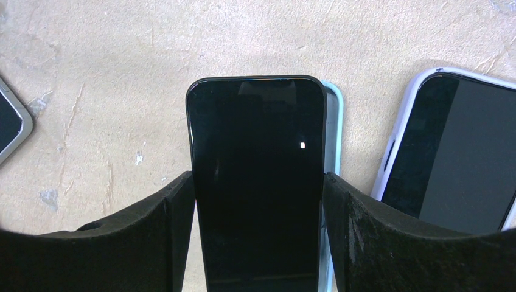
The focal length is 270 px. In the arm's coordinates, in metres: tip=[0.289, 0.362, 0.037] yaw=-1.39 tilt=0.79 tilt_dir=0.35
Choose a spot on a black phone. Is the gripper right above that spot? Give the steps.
Black phone: at (257, 115)
Where the gripper would land: (260, 177)
Offset right in the picture ≈ -0.001 m
Offset up in the picture ≈ 0.035 m
Picture right, in the arm's axes = (cos(yaw), sin(yaw)) = (cos(-1.39), sin(-1.39)) = (0.180, -0.984)
Picture up, in the arm's axes = (-sin(yaw), cos(yaw)) = (0.984, 0.180)
Move = offset right * picture right + offset up * picture up = -0.001 * (0.180, -0.984) + 0.035 * (0.984, 0.180) = (0.034, 0.007) m
Target = tip + move = (0.289, 0.362) + (0.034, 0.007) = (0.323, 0.369) m
Length of the move = sqrt(0.034^2 + 0.007^2) = 0.035 m
Lined up (within 0.02 m)? 0.035 >= 0.02, so no
